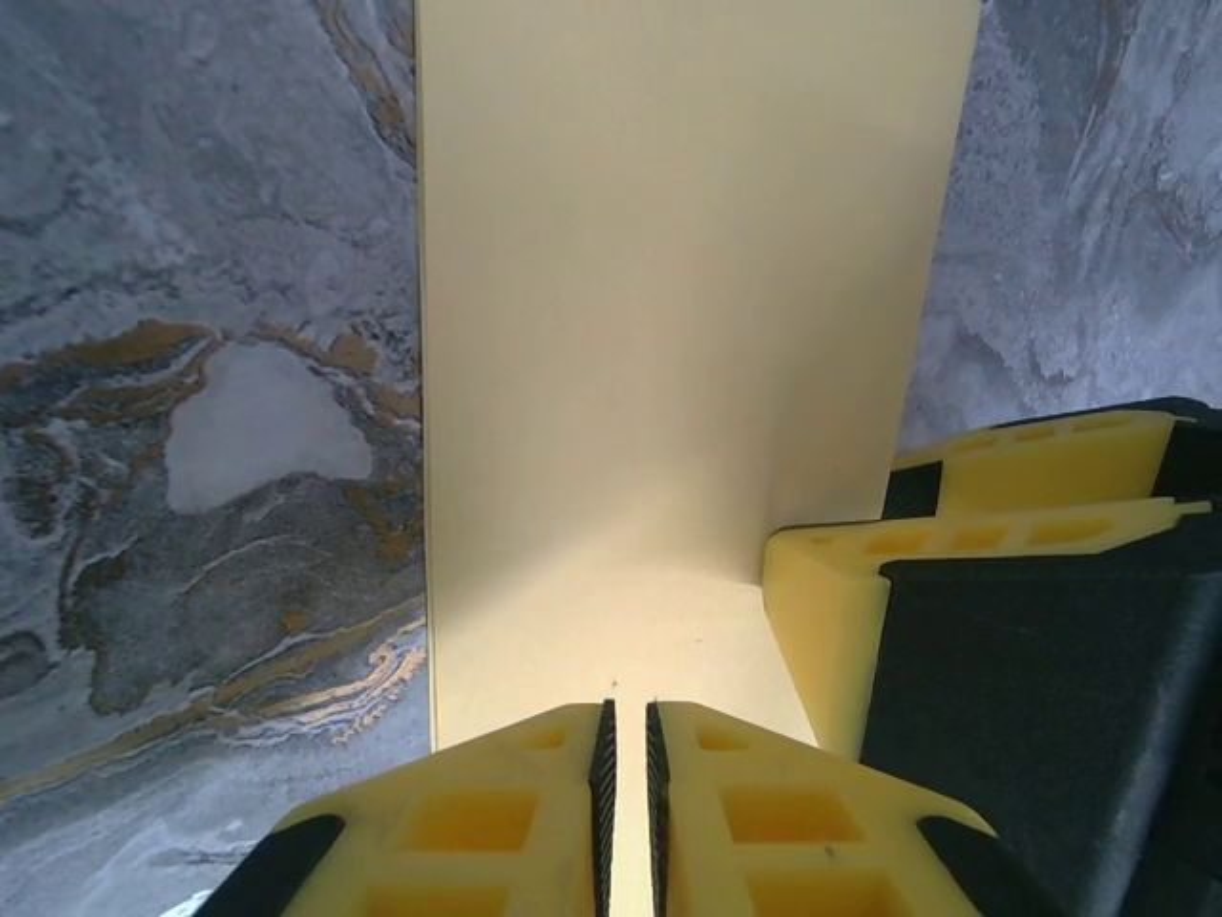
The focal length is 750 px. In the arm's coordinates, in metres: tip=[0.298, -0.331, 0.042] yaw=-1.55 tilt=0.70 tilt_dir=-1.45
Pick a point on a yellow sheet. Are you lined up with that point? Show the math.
Yellow sheet: pixel (680, 195)
Where the gripper would land if it went straight down: (512, 640)
Gap right in the image ≈ 0.029 m
Gap up in the image ≈ 0.062 m
Image right, in the arm's axes = (cos(yaw), sin(yaw)) = (cos(-1.55), sin(-1.55)) = (0.021, -1.000)
Image up, in the arm's axes = (-sin(yaw), cos(yaw)) = (1.000, 0.021)
Move = gap right × image right + gap up × image up = 0.029 × (0.021, -1.000) + 0.062 × (1.000, 0.021) = (0.063, -0.028) m
New position = tip + move = (0.298, -0.331) + (0.063, -0.028) = (0.361, -0.359) m
Length of the move = √(0.063² + (-0.028)²) = 0.069 m
Lined up (within 0.02 m)? 0.069 ≥ 0.02, so no
